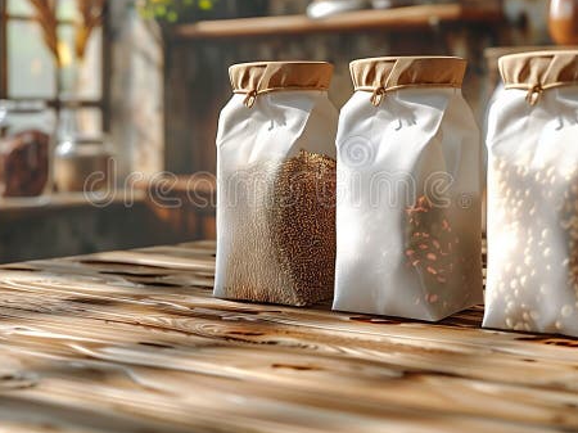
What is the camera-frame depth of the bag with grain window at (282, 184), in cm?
94.0
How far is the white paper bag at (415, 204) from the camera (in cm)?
87.2
